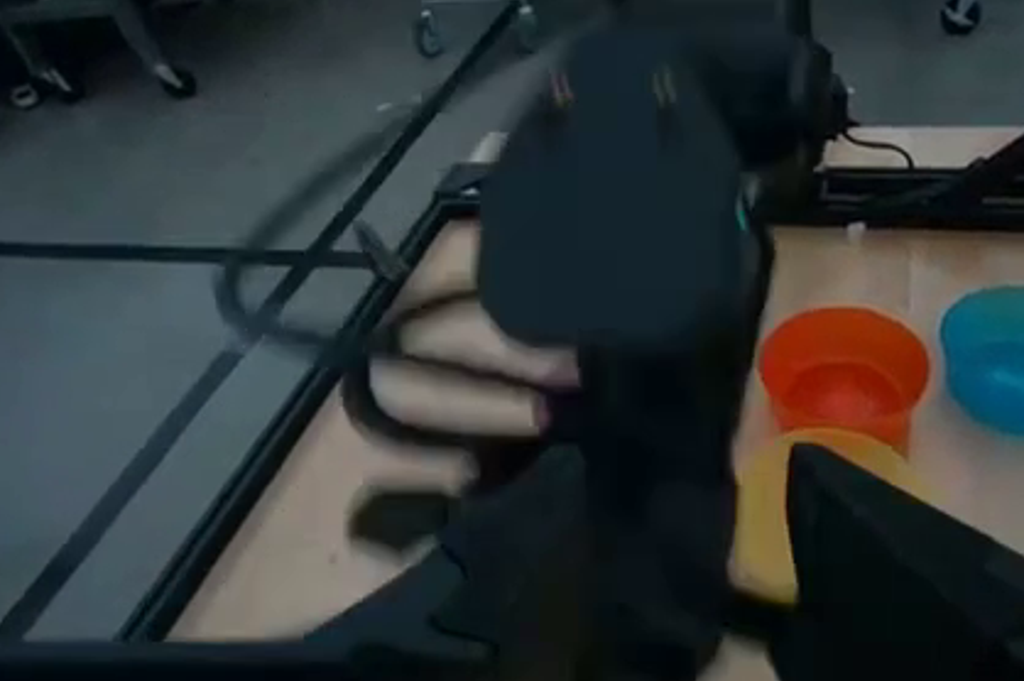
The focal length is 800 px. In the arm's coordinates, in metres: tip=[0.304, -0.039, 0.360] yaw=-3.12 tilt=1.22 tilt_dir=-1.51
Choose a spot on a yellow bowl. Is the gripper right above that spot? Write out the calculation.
Yellow bowl: at (760, 545)
Where the gripper would land: below the picture
Error right in the picture ≈ 0.039 m
Error up in the picture ≈ 0.230 m
Picture right, in the arm's axes = (cos(yaw), sin(yaw)) = (cos(-3.12), sin(-3.12)) = (-1.000, -0.022)
Picture up, in the arm's axes = (-sin(yaw), cos(yaw)) = (0.022, -1.000)
Move = error right × picture right + error up × picture up = 0.039 × (-1.000, -0.022) + 0.230 × (0.022, -1.000) = (-0.034, -0.231) m
New position = tip + move = (0.304, -0.039) + (-0.034, -0.231) = (0.270, -0.270) m
Length of the move = √((-0.034)² + (-0.231)²) = 0.233 m
Lined up (within 0.02 m)? 0.233 ≥ 0.02, so no
